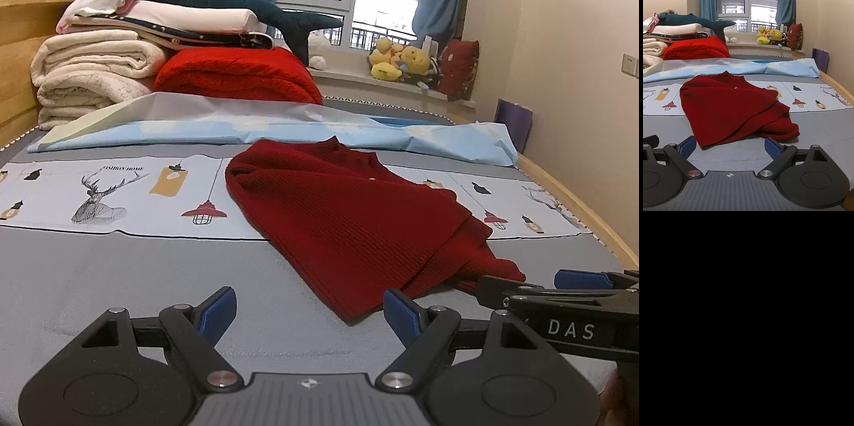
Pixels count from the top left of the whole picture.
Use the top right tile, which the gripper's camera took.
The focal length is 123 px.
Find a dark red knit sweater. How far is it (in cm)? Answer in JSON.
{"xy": [730, 107], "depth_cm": 42.1}
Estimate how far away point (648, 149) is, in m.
0.071
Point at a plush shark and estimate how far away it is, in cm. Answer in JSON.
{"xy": [692, 20], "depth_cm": 90.5}
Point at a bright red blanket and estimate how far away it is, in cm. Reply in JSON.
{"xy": [697, 49], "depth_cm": 85.7}
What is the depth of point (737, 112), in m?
0.395
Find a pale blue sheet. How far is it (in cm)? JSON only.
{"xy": [789, 68], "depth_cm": 86.3}
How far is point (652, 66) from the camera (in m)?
0.836
